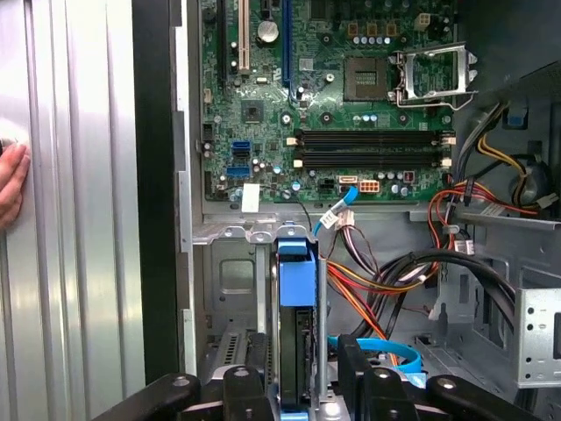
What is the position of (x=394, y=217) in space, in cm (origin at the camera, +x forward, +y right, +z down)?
(35.9, 11.8, 0.2)

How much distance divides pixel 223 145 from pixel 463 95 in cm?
23.1

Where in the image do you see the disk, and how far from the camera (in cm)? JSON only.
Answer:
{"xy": [297, 290], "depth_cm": 20.6}

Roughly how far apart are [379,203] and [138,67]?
0.258 m

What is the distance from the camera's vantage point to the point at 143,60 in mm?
178

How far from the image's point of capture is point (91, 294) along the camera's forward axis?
364mm

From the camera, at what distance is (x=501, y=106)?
32.8 cm

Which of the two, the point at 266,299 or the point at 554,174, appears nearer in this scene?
the point at 266,299

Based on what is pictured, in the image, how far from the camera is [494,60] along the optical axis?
0.950 feet

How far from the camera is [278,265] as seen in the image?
208mm

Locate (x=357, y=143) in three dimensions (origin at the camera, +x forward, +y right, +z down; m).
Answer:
(0.336, 0.074, -0.070)

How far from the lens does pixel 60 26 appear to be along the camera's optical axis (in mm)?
345

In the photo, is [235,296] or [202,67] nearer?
[202,67]

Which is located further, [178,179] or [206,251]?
[206,251]

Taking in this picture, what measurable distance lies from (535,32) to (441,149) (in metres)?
0.116

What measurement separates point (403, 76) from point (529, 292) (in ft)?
0.730

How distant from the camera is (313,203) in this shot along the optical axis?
349 millimetres

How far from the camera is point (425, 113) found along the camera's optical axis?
34.2 centimetres
